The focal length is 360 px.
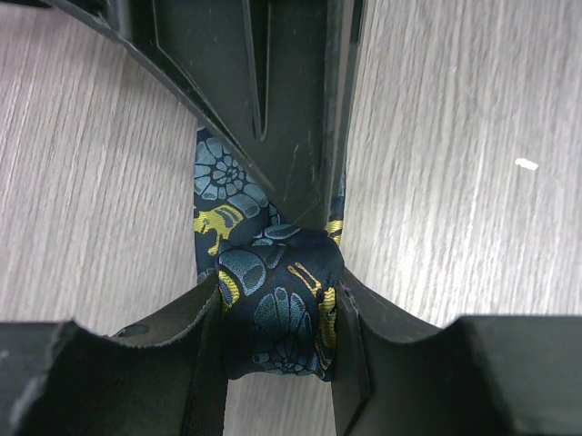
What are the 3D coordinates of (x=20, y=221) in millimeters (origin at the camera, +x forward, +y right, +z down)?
(167, -128, 1)

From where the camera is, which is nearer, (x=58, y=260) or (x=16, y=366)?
(x=16, y=366)

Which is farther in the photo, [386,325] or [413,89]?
[413,89]

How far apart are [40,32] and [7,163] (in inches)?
2.64

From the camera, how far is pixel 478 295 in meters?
0.147

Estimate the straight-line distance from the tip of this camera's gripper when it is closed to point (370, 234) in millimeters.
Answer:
39

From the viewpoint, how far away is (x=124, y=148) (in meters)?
0.166

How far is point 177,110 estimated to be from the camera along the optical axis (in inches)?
6.51

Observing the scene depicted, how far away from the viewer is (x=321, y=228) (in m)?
0.120

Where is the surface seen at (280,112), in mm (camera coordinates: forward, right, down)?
(103, -3, -31)

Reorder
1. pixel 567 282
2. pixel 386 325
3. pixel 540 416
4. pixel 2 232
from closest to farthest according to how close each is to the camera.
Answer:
pixel 540 416, pixel 386 325, pixel 567 282, pixel 2 232

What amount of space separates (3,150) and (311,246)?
0.530ft

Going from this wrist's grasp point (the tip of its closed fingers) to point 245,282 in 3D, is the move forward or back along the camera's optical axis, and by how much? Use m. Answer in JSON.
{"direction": "back", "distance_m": 0.040}

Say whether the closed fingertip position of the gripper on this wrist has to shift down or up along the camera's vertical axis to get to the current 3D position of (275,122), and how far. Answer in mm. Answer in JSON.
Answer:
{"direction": "up", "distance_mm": 47}

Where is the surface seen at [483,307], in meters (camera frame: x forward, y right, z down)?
(0.147, 0.079, 0.036)

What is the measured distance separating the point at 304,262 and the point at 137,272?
0.089 m

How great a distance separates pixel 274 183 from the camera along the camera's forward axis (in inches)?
4.47

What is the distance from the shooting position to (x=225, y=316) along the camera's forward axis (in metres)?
0.086

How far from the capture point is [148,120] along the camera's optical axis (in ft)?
0.545

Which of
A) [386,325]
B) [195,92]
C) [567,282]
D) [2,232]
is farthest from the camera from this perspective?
[2,232]

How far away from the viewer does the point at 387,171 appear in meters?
0.155

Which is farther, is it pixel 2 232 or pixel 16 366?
pixel 2 232

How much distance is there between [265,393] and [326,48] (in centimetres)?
13.4

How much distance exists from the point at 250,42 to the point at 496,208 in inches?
4.72

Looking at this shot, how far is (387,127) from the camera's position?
156 mm

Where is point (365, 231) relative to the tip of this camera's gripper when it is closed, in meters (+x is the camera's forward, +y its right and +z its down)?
(0.004, 0.035, -0.013)

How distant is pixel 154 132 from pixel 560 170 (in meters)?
0.179
